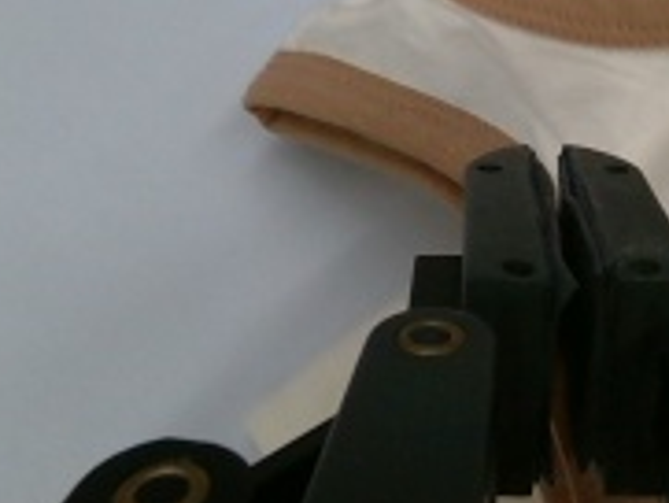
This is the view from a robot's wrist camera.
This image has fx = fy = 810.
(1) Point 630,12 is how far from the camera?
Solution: About 15.6 cm
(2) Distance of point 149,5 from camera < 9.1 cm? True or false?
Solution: False
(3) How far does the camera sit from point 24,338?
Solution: About 14.9 cm
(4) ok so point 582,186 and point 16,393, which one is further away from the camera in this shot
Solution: Point 16,393
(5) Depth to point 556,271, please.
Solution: About 8.3 cm
